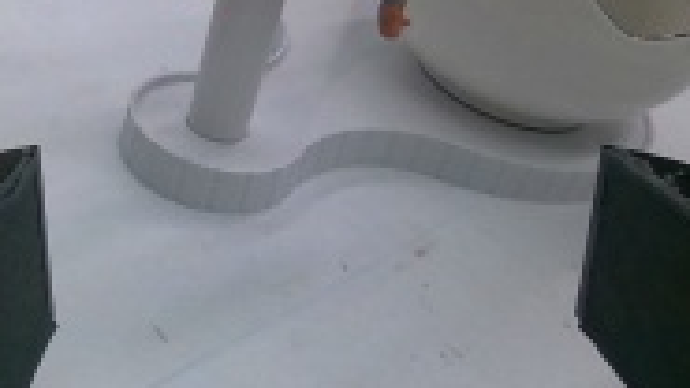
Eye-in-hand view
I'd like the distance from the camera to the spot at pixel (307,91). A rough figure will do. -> Close to 30 centimetres.
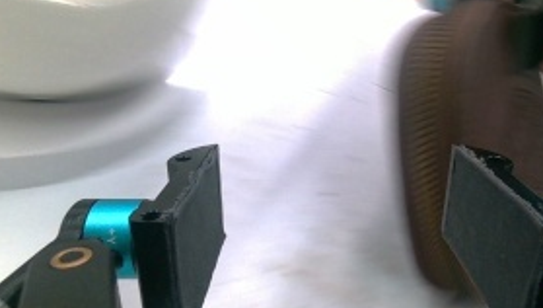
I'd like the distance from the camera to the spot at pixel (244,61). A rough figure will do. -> Close to 26 centimetres.
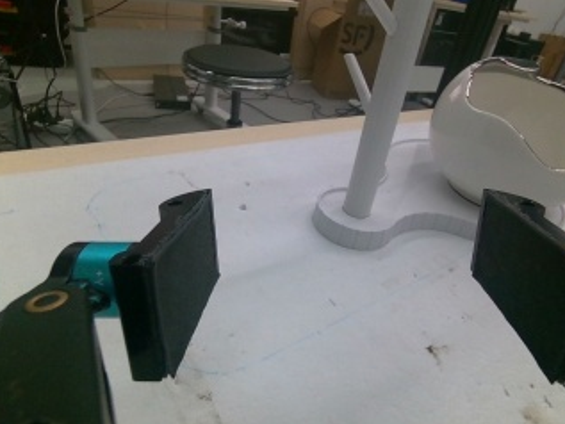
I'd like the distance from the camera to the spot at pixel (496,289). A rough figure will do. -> Close to 9 centimetres.
